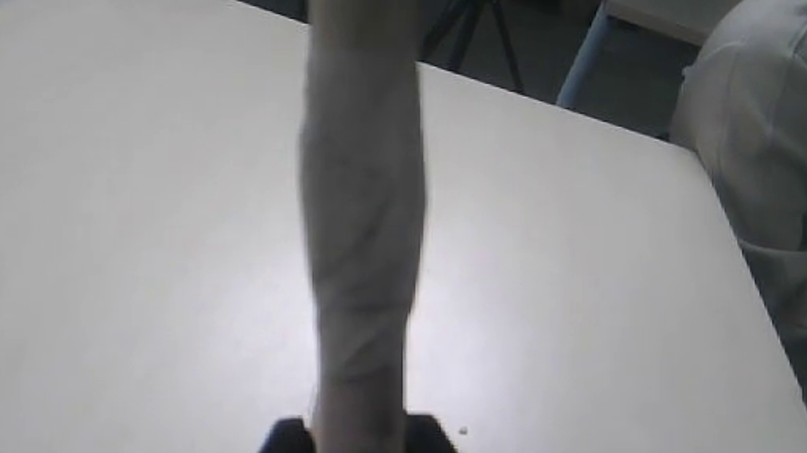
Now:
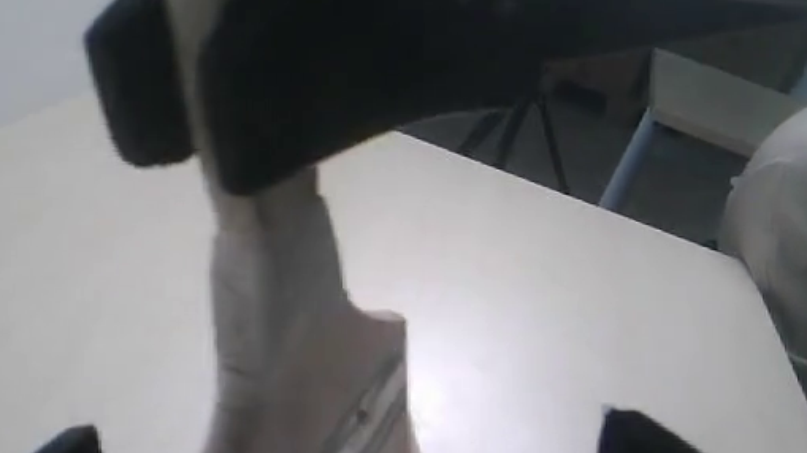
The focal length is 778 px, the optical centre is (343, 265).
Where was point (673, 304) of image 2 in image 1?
[625, 200]
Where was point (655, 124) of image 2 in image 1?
[609, 18]
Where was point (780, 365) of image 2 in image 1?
[731, 254]
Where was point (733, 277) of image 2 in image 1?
[685, 170]
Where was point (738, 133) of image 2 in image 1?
[692, 23]
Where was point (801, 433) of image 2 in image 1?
[751, 319]
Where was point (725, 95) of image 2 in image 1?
out of view
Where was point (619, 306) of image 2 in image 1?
[571, 205]
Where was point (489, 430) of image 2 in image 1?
[439, 337]
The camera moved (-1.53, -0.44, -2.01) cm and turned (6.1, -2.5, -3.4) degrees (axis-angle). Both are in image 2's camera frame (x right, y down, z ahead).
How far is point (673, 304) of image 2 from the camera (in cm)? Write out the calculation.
In image 1: (625, 200)
Lens distortion: small
With the camera's turn undone = (625, 200) rotated by (-6.1, 2.5, 3.4) degrees = (664, 301)
Disparity in x = 664 − 673 = -9 px, too small to triangulate
Depth by eye ≈ 71.8 cm
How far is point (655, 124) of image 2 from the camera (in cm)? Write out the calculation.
In image 1: (609, 18)
Lens distortion: small
With the camera's turn undone = (609, 18) rotated by (-6.1, 2.5, 3.4) degrees = (652, 120)
Disparity in y = 120 − 124 = -4 px, too small to triangulate
Depth by eye ≈ 150.7 cm
